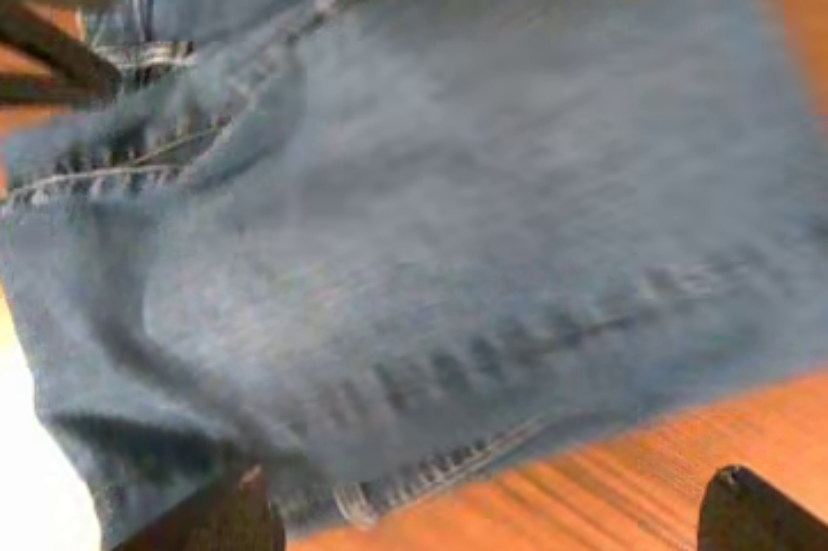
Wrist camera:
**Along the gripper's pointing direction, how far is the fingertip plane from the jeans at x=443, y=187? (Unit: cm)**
21.6cm forward.

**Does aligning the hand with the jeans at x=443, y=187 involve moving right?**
no

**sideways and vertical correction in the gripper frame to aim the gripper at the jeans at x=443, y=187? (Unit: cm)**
1.8cm left, 4.0cm down.

